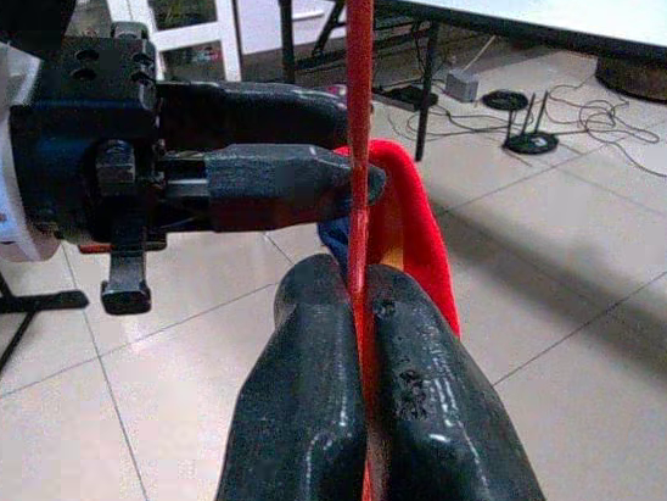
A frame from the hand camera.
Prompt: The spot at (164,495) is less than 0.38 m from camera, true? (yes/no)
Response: No.

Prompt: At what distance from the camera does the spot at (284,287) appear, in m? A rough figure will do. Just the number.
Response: 0.08

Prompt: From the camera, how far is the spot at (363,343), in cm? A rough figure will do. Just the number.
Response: 8

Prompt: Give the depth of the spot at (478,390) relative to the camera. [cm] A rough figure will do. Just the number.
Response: 6

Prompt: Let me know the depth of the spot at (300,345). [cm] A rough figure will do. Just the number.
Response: 6

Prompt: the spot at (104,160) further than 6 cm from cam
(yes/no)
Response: Yes.

